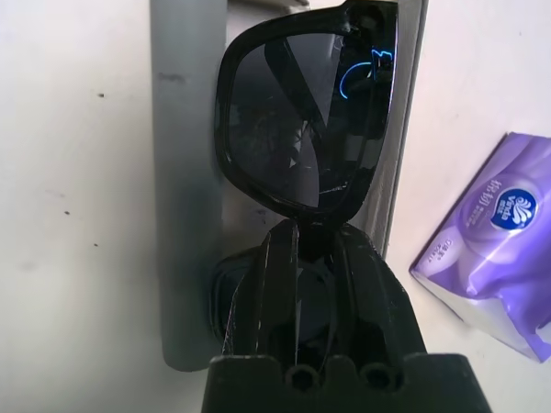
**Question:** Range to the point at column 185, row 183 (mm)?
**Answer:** 136 mm

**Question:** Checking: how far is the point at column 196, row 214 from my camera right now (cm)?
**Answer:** 14.1 cm

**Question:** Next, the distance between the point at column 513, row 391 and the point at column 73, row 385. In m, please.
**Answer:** 0.421 m

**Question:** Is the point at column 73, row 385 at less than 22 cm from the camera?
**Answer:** Yes

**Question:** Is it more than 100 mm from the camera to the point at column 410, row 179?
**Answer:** Yes

